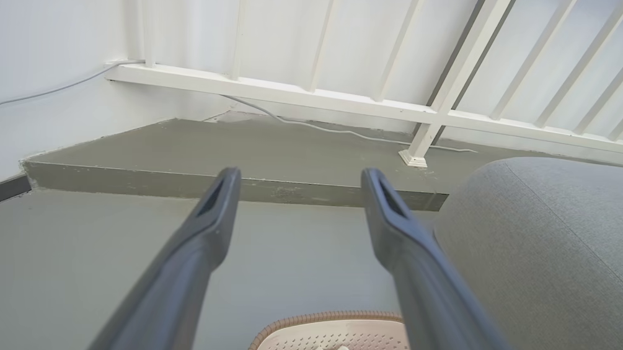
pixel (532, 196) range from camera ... 52.1 cm
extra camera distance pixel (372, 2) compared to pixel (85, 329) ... 42.1 cm
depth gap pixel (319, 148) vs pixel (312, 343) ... 45.4 cm
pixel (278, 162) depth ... 81.5 cm
